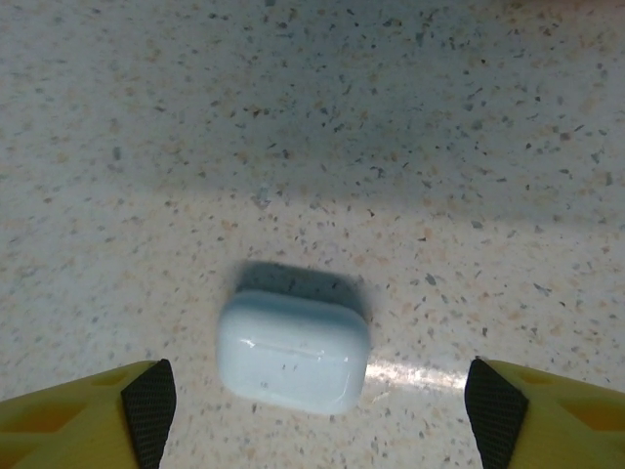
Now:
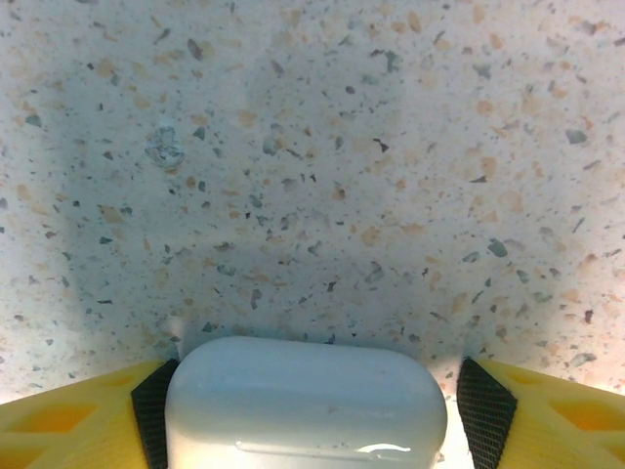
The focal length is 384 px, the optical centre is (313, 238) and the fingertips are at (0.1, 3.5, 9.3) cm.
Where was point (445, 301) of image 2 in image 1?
[398, 306]
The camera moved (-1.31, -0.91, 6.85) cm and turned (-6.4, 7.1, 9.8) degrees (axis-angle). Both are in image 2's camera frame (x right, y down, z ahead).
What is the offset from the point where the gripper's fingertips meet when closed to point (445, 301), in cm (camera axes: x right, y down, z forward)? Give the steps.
Same point in image 1: (398, 306)
Lens distortion: small
With the camera's turn undone = (398, 306) rotated by (6.4, -7.1, -9.8) degrees = (355, 251)
Parallax in x = 355 - 445 = -90 px
Pixels from centre = 355 - 313 = 42 px
Depth = (focal length × move right - pixels from centre × move ahead) / parallax = (384 × (-1.31) - 42 × 6.85) / (-90) = (-503.04 - 287.7) / (-90) = -790.74 / (-90) = 8.8 cm
Right of the camera = (x - centre x) × depth / focal length = (445 - 313) × 8.8 / 384 = 3.0 cm
Down from the camera = (y - centre y) × depth / focal length = (301 - 238) × 8.8 / 384 = 1.4 cm
From the fingertips = (right, down, depth) - fingertips = (3.0, 1.4, 8.8) - (0.1, 3.5, 9.3) = (2.9, -2.1, -0.5) cm
If I closed now, would that point be between the fingertips? no
